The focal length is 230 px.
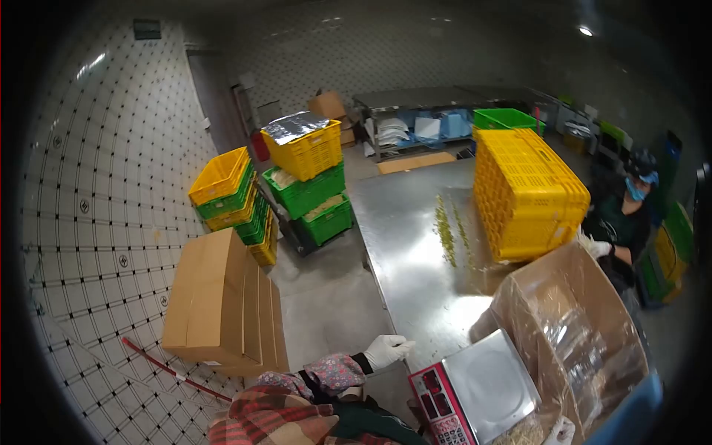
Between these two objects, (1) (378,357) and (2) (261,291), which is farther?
(2) (261,291)

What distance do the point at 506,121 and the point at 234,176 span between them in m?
2.225

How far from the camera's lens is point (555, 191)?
1.788ft

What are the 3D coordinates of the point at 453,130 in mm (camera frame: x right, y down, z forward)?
(1396, -1396, 3196)

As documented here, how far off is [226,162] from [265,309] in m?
1.299

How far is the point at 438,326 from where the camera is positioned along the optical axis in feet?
2.210

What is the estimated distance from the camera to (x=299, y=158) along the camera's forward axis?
4.413ft

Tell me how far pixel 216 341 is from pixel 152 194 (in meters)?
0.876

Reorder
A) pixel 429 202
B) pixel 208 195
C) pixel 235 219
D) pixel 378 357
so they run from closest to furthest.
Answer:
pixel 378 357 < pixel 429 202 < pixel 208 195 < pixel 235 219

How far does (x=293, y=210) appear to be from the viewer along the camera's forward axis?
5.423 feet

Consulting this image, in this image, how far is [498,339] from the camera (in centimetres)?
49.9

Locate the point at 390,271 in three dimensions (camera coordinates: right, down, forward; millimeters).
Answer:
(101, 201, 875)

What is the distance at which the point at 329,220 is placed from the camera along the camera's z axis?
1.780 m

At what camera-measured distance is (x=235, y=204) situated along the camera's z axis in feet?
4.821

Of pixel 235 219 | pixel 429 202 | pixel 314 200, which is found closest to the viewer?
pixel 429 202

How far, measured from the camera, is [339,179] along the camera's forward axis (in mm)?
1806

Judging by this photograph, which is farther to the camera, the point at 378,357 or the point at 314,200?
the point at 314,200

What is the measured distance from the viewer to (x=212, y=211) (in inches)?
55.83

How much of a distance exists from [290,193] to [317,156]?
31.9cm

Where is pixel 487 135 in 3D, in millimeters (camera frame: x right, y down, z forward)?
(568, -390, 892)

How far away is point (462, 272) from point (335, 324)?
40.79 inches

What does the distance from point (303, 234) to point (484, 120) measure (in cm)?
172.3

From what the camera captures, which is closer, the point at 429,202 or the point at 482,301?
the point at 482,301
